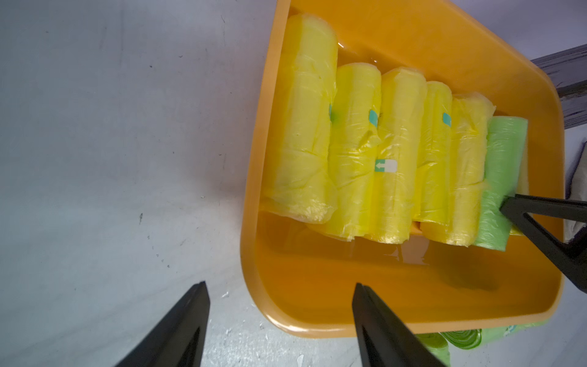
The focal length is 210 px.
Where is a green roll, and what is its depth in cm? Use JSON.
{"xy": [506, 129], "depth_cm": 21.0}
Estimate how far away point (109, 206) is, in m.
0.142
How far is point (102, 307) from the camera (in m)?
0.138
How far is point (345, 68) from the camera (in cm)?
16.8
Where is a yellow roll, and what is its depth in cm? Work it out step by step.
Position in the image: (298, 193)
Endpoints: (296, 219), (318, 18)
Apparent size = sqrt((318 - 296)**2 + (219 - 18)**2) = 202 px
Physical size ~ 13.5 cm
Distance = focal length * physical size / apparent size = 210 * 13.5 / 202 = 14.0 cm
